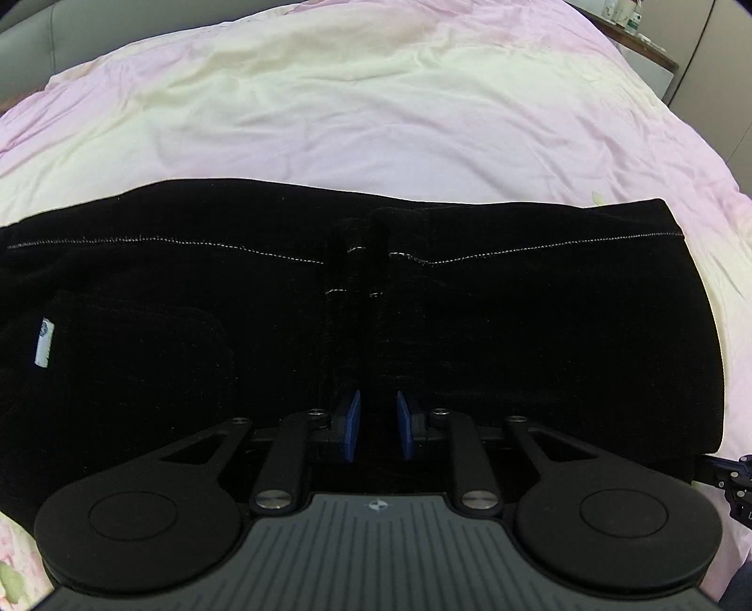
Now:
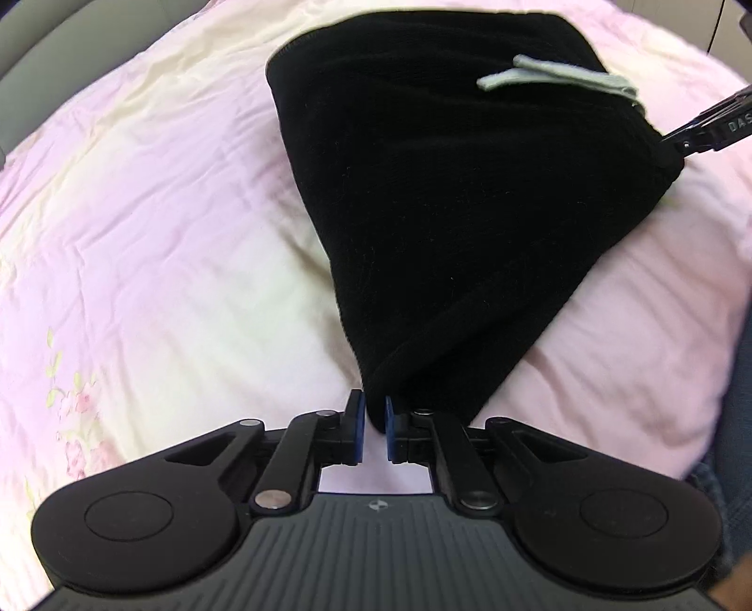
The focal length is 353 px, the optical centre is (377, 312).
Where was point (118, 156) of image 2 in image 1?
[130, 161]
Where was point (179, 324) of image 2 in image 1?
hidden
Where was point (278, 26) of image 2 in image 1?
[379, 63]
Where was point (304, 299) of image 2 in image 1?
hidden
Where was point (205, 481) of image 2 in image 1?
on the gripper
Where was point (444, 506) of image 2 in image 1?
on the gripper
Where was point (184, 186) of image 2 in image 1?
hidden
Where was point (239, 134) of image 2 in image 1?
hidden
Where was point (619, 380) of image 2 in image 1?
out of view
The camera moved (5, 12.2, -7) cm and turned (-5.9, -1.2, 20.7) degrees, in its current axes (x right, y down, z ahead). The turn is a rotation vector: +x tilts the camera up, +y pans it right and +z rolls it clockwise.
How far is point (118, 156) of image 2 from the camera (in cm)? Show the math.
In image 1: (130, 161)
Lens distortion: too large to triangulate
Depth ≈ 33.5 cm
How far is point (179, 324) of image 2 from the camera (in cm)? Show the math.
In image 1: hidden, so can't triangulate
Depth ≈ 21.7 cm
